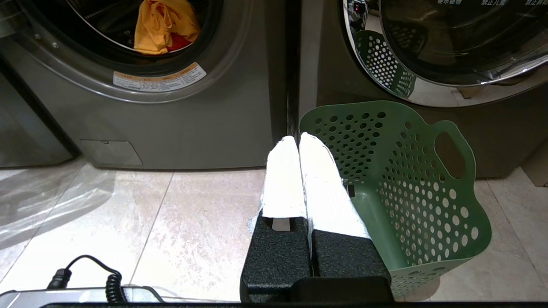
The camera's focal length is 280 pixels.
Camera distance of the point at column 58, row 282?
50.7 cm
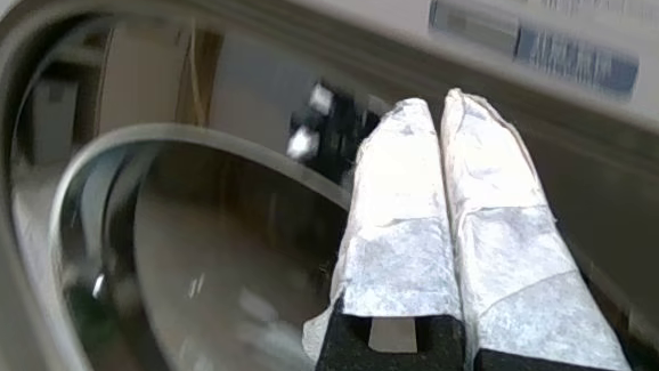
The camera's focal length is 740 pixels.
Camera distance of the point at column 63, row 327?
61.1 cm
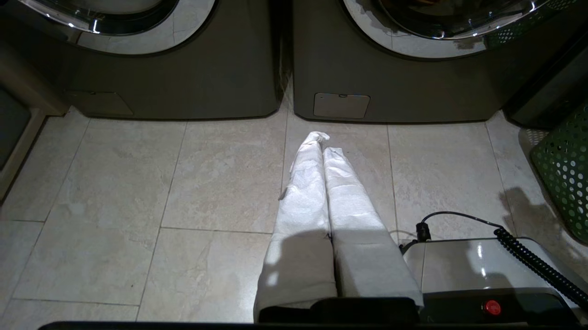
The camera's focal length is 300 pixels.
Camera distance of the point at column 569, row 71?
82.5 cm
